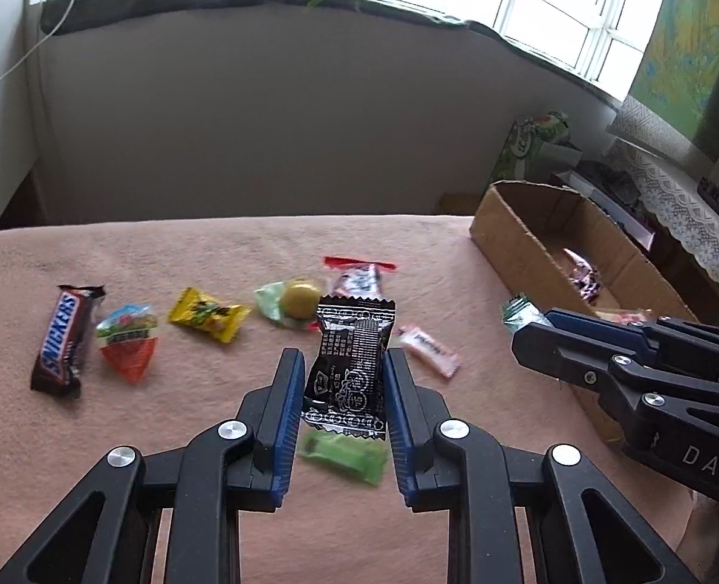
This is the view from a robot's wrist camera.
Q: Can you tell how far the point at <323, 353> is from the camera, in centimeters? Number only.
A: 13
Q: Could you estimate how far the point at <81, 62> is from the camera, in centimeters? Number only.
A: 42
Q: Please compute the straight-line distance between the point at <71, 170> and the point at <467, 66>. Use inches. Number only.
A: 34
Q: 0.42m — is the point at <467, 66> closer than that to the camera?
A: No.
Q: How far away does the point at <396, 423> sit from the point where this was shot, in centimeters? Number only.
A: 9
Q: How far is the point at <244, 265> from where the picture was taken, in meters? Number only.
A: 0.27
